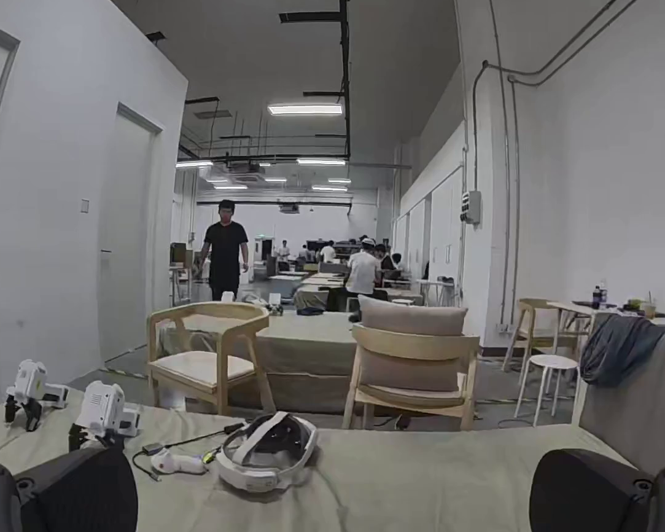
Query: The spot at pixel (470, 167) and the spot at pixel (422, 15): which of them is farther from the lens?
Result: The spot at pixel (422, 15)
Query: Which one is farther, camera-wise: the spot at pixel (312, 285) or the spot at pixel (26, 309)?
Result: The spot at pixel (312, 285)
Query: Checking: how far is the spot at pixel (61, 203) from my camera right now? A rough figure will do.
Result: Around 2.0 meters
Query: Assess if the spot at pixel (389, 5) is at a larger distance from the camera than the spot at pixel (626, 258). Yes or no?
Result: Yes
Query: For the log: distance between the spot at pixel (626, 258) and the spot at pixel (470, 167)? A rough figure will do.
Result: Around 2.5 meters
